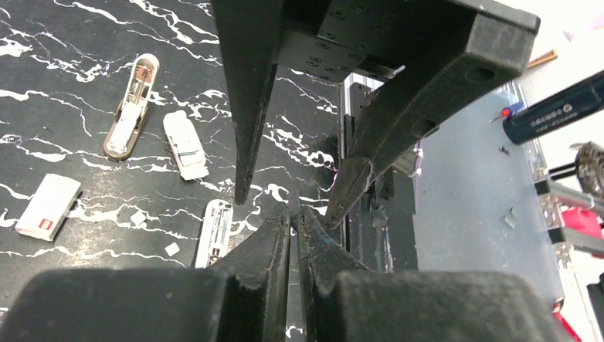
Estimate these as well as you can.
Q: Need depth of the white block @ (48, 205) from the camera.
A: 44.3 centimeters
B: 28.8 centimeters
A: B
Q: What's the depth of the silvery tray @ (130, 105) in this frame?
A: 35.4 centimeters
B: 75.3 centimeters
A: A
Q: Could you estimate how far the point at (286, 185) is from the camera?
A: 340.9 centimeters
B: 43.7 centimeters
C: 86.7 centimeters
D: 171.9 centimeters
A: B
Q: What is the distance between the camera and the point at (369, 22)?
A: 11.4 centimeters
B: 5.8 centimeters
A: A
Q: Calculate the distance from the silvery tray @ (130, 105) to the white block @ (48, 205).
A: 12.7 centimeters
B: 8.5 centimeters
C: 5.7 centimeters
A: A
